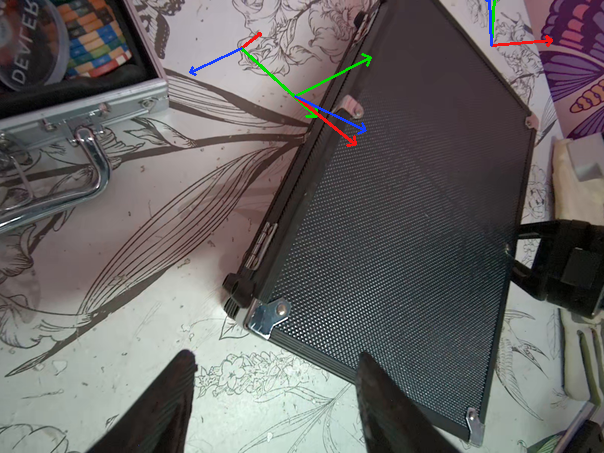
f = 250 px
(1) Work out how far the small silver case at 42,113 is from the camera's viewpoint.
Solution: 13.1 centimetres.
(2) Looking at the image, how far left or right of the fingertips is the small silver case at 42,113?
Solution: Left 12.0 centimetres.
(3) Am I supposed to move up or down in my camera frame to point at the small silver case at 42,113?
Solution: Up.
